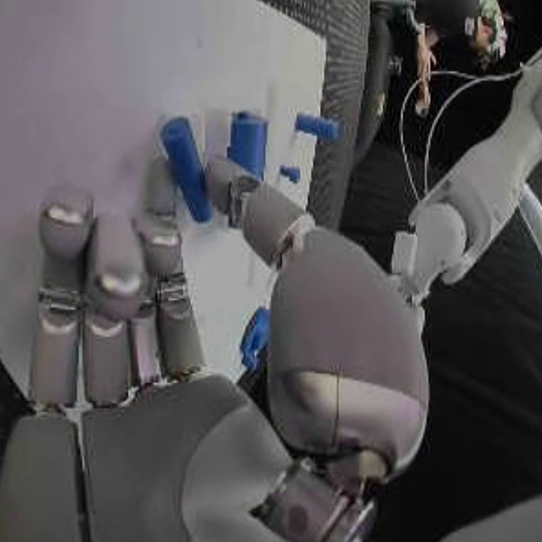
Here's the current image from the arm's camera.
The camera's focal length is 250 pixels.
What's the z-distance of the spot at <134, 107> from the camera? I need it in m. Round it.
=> 0.09 m
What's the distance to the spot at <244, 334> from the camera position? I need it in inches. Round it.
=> 13 in
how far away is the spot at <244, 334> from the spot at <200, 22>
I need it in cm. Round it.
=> 28 cm
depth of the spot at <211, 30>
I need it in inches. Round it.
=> 5 in
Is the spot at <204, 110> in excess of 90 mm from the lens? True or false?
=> true
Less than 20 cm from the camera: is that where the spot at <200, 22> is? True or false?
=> true
